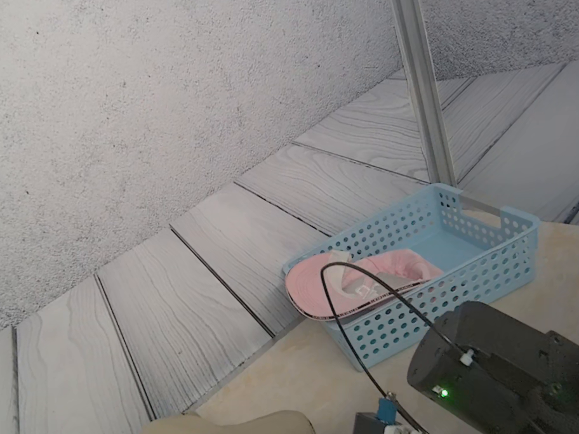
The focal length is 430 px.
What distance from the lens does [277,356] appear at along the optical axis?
2.030ft

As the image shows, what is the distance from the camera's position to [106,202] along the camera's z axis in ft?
2.357

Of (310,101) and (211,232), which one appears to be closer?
(211,232)

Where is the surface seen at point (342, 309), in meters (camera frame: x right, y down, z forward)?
(0.060, 0.109, 0.547)

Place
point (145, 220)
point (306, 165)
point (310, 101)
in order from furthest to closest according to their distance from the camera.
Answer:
point (310, 101) → point (306, 165) → point (145, 220)

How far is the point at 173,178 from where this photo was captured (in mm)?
791

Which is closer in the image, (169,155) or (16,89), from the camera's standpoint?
(16,89)

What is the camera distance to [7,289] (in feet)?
2.109

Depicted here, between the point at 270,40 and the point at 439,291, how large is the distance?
1.806 ft

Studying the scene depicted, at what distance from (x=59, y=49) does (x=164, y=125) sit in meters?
0.210

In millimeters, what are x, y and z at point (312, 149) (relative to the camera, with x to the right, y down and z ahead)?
(39, -126, 902)

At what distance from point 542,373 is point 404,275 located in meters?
0.347

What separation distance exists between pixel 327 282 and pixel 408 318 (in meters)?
0.105

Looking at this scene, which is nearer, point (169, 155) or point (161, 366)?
point (161, 366)

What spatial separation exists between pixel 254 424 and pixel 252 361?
0.388 feet

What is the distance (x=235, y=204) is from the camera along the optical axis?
0.811 metres

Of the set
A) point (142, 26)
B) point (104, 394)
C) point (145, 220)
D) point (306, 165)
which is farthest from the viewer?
point (306, 165)

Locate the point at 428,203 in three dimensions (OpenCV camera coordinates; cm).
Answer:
(20.4, -1.8, 71.6)

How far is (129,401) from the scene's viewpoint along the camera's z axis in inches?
22.14

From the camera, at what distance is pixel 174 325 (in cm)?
64.5

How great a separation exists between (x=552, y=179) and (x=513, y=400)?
56.8 centimetres

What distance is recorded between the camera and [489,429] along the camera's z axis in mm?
288

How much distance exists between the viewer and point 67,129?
0.652 metres
